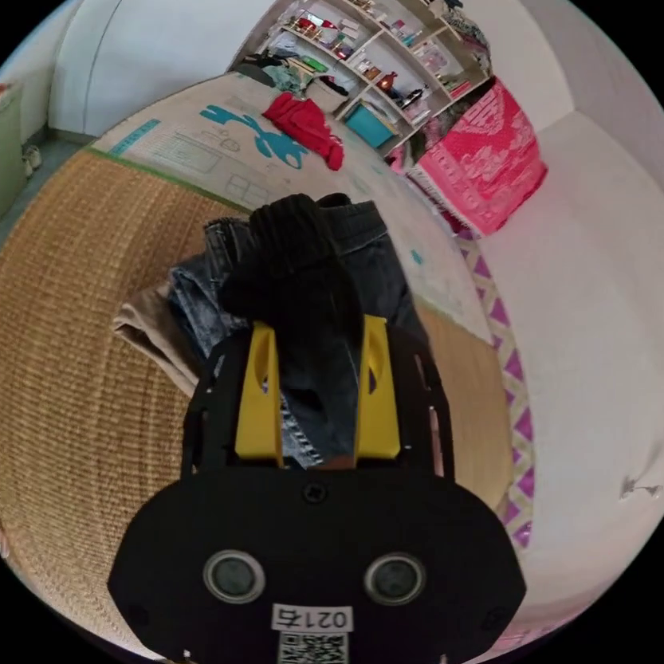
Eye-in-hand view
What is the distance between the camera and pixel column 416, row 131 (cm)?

119.6

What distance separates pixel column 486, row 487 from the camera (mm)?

754

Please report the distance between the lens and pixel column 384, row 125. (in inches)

49.3

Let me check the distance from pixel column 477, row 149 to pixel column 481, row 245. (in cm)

82.7

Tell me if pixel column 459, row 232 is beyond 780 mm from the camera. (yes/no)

Yes.

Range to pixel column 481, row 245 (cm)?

165.7

